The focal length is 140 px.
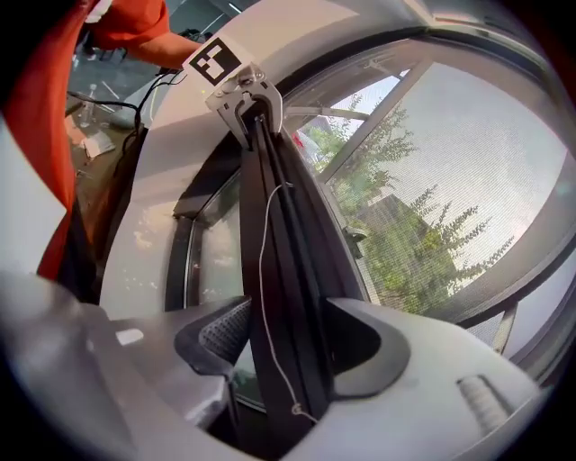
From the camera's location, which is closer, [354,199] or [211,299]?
[354,199]

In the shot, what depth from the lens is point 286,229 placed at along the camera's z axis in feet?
0.373

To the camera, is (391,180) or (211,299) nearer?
(391,180)

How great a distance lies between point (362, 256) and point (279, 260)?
1.323 feet

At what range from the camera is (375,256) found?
39.0 cm

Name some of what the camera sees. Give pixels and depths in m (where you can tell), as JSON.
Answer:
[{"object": "bar", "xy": [278, 234], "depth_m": 0.114}, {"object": "thin cord", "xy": [261, 271]}]

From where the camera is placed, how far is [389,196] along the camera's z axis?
360mm

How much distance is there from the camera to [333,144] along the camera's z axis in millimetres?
494

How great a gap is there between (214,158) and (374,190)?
1.907 feet

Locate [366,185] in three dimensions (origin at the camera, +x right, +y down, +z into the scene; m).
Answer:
(0.281, -0.161, 0.432)

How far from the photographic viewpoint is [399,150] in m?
0.323

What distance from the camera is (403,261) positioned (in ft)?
1.028

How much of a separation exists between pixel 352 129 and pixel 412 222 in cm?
41.2

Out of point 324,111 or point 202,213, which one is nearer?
point 324,111

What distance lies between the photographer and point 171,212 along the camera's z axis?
574 millimetres

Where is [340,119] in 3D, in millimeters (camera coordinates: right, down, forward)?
(193, -407, 394)

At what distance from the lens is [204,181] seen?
502 mm

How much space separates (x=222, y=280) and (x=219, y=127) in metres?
0.693
